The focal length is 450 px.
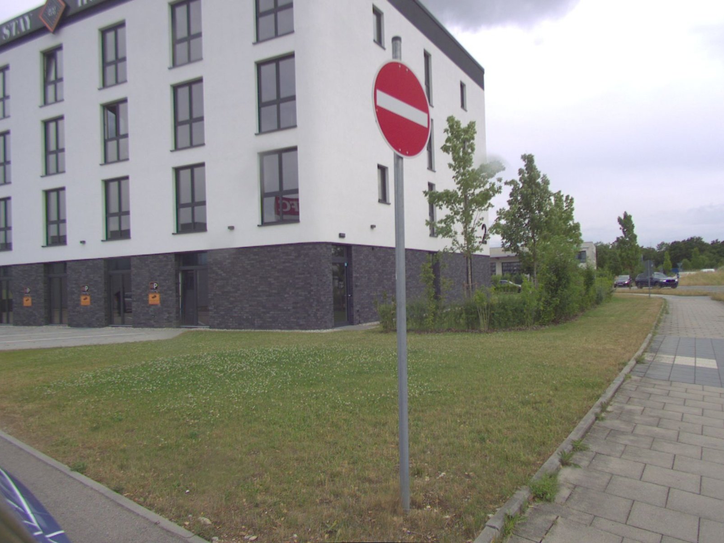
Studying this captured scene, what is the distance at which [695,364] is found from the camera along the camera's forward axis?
7108 millimetres

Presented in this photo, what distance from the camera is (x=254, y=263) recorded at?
633 inches

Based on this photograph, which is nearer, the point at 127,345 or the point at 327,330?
the point at 127,345

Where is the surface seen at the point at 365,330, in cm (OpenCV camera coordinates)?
(14, 190, 1512)

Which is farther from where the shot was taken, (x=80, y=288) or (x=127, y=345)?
(x=80, y=288)

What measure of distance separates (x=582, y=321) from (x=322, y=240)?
8.68 m

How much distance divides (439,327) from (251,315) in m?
6.96

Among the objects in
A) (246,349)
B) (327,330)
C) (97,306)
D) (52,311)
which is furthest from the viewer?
(52,311)

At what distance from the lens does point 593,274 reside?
1985cm

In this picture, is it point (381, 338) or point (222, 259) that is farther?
point (222, 259)

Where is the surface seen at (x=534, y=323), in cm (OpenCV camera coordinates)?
(514, 150, 1327)

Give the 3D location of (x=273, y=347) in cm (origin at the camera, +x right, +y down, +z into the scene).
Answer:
(-208, 176, 1081)

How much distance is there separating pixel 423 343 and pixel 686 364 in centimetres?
485

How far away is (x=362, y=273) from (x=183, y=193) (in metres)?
7.85

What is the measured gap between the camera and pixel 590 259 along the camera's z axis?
20007 mm

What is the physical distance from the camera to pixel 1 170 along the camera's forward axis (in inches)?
922

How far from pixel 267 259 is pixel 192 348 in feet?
15.8

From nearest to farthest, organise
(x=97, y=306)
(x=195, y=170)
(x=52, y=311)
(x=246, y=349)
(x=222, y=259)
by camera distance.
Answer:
(x=246, y=349)
(x=222, y=259)
(x=195, y=170)
(x=97, y=306)
(x=52, y=311)

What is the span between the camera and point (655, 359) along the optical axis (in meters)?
7.58

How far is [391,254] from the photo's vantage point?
18.5 metres

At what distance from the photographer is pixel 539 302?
1248cm

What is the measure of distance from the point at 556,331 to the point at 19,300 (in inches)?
938

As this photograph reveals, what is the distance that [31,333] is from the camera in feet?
62.3
